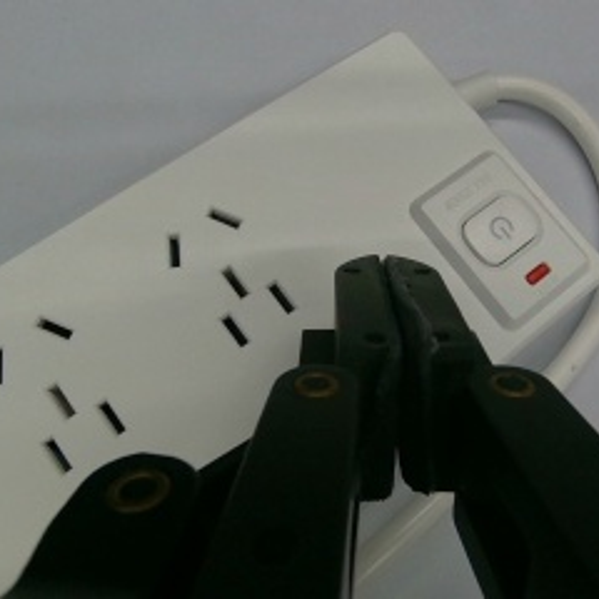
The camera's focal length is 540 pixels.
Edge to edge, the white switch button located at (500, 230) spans 0.5 in.
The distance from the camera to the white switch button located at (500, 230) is 5.0 in.
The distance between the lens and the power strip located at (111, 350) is 4.6 in.
